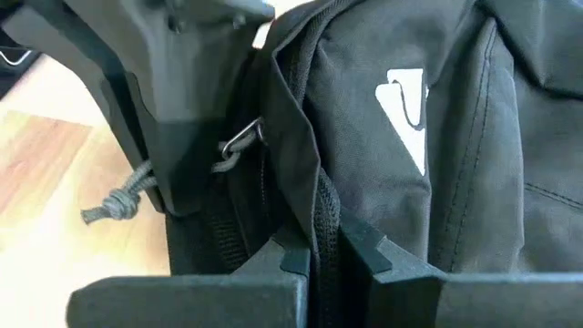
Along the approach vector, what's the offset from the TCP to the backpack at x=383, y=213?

~0.9 in

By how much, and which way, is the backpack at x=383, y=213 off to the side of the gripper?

1.2 in to the right

